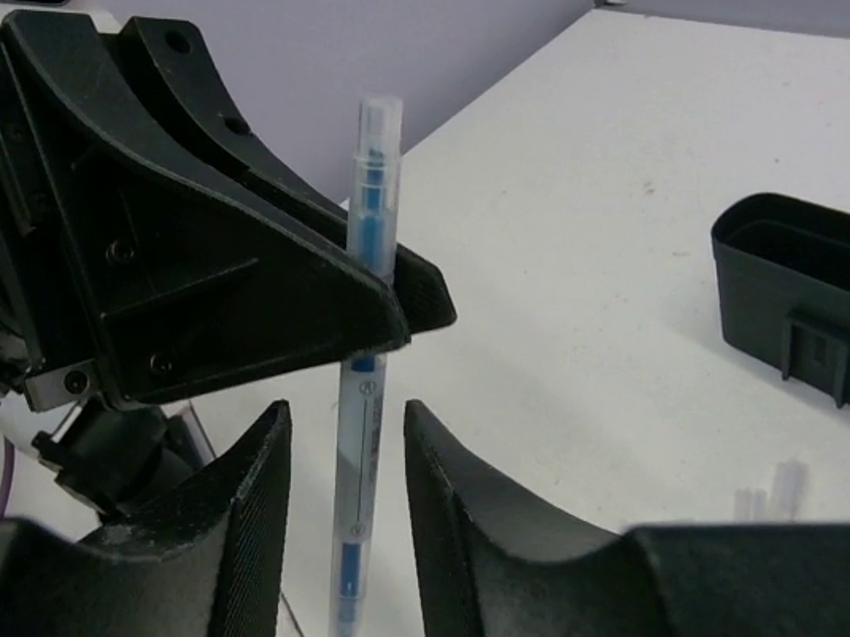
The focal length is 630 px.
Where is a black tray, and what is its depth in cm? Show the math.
Location: (780, 247)
Edge pixels: (780, 196), (780, 369)
Apparent size = 369 − 196 = 173 px
Physical size ≈ 10.8 cm
Distance = focal length × physical size / apparent size = 630 × 10.8 / 173 = 39.3 cm
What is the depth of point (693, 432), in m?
0.404
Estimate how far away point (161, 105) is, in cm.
16.4
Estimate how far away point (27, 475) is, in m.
0.674
